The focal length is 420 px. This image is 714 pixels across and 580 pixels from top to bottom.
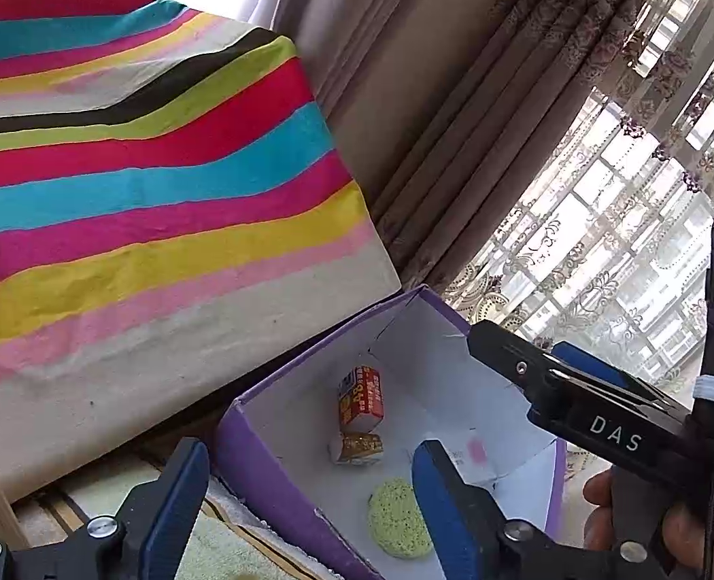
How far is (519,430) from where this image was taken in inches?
17.17

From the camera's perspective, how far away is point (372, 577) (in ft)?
0.569

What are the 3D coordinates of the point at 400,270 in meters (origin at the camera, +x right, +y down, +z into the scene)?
(0.115, -0.053, 1.107)

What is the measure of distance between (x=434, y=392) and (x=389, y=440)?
9.6 centimetres

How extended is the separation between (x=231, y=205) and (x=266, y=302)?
13.1 centimetres

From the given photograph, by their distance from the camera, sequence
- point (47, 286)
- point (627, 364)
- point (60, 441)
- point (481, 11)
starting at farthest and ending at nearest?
point (627, 364) → point (481, 11) → point (47, 286) → point (60, 441)

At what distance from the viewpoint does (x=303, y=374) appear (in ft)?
1.046

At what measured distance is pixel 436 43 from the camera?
0.797 metres

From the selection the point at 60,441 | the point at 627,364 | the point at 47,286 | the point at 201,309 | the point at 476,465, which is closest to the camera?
the point at 60,441

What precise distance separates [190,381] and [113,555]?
0.528 feet

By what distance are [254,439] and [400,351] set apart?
0.303m

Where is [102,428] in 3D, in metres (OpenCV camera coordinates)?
(-0.118, 0.063, 0.162)

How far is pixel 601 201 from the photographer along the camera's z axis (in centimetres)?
95.3

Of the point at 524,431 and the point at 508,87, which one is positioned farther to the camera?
the point at 508,87

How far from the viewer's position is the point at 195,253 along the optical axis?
29.7cm

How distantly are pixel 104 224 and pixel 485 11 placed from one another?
3.233 ft

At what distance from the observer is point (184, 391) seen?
20.4 cm

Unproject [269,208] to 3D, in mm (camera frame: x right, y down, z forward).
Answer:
(-87, -84, 415)

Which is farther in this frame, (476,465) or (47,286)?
(476,465)

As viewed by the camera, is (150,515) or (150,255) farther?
(150,255)

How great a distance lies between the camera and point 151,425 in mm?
184

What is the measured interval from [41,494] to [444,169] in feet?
3.319

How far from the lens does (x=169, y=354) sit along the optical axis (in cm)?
21.6
